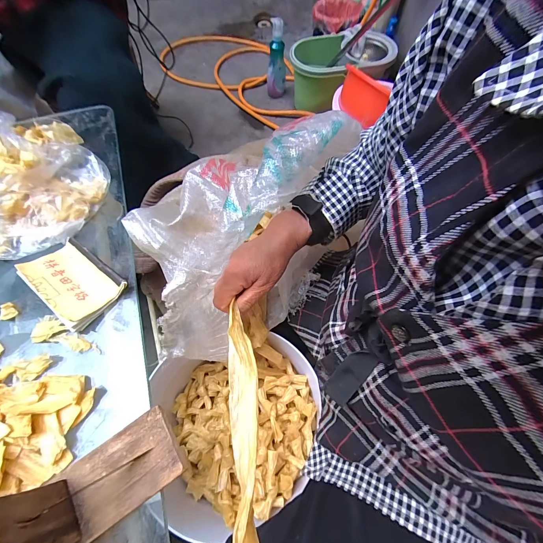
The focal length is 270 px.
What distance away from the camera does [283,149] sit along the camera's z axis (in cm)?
27.5

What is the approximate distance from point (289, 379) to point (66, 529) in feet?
1.074

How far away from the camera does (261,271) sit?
316 millimetres

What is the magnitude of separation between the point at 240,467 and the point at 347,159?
0.356 meters

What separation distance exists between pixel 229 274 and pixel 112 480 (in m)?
0.254

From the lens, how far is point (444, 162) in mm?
179

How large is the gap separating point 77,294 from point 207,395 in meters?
0.305

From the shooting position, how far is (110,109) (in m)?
0.630

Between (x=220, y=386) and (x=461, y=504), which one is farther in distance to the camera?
(x=220, y=386)

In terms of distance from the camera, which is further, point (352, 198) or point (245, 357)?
point (352, 198)

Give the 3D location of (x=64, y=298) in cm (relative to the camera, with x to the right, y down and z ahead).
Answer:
(-29.5, 3.9, 38.7)

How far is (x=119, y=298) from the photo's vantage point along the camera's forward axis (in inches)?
16.15

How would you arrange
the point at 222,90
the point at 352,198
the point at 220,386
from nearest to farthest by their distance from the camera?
the point at 352,198 → the point at 220,386 → the point at 222,90

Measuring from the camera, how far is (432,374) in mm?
179

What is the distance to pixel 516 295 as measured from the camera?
0.133 metres

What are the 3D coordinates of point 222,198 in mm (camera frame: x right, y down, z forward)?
(-72, -107, 400)

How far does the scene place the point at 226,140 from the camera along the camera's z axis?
4.304ft

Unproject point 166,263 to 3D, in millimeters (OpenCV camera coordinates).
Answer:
(-160, -12, 415)

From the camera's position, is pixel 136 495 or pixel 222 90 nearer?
pixel 136 495

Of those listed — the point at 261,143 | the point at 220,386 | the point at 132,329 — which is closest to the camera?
the point at 132,329

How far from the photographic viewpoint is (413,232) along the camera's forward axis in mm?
171

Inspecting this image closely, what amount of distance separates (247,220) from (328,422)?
29.1 centimetres

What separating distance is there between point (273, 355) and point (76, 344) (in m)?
0.299
